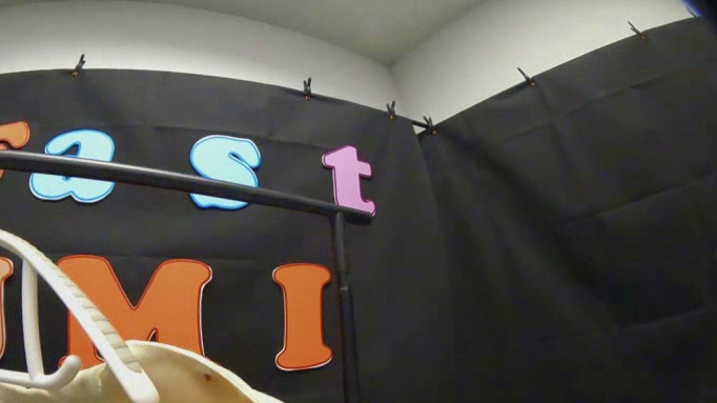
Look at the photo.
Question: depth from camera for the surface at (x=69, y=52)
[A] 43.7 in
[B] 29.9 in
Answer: [A] 43.7 in

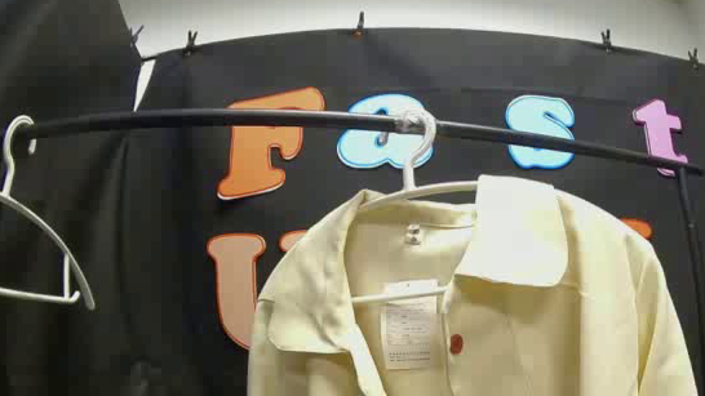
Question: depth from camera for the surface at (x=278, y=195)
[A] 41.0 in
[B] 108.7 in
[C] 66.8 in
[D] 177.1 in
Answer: [A] 41.0 in

